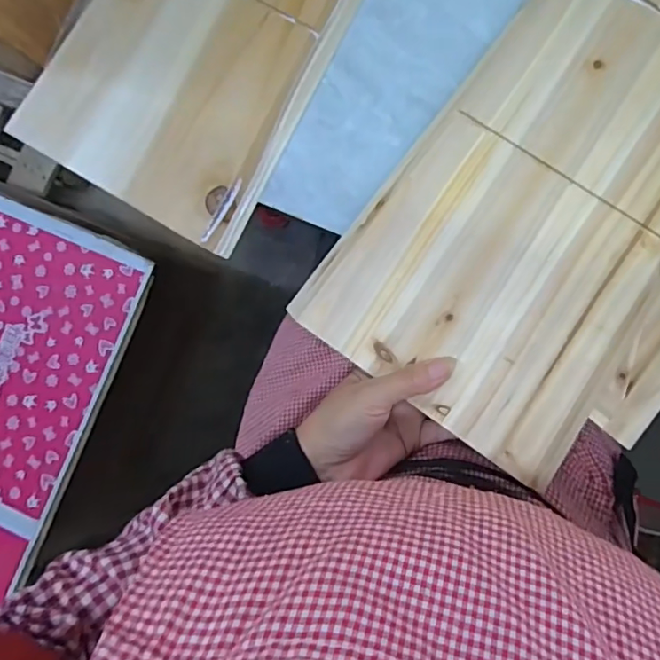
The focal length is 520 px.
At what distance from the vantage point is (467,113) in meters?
0.377

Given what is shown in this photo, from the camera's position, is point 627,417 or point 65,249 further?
point 65,249

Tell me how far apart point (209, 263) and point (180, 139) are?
744 mm

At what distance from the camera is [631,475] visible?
0.469 meters

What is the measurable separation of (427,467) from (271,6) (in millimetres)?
399

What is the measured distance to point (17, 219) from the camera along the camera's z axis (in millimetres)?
851

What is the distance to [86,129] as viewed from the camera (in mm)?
476

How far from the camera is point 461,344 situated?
374mm

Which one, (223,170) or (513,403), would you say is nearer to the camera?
(513,403)

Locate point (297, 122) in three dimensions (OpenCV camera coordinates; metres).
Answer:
(-0.023, -0.178, 0.446)

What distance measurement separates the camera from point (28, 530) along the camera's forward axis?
0.830 meters

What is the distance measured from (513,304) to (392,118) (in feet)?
0.616

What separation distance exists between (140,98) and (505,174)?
1.030ft

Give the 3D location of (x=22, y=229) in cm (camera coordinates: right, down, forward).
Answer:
(-43.4, -15.3, 85.0)

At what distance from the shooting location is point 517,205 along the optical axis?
36.6cm

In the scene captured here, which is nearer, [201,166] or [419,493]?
[419,493]

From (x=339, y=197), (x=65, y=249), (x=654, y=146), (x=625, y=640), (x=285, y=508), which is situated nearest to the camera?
(x=625, y=640)

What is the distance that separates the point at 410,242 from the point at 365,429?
0.459 ft

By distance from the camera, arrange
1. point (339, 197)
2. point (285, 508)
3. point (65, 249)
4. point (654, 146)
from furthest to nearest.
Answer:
point (65, 249) > point (339, 197) > point (654, 146) > point (285, 508)

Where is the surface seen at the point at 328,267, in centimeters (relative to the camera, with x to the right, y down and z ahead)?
(0.3, -5.0, 40.6)

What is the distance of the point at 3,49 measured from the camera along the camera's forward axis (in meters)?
0.478

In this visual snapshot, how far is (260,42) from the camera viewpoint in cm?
44.3

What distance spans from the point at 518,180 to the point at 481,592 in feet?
0.925
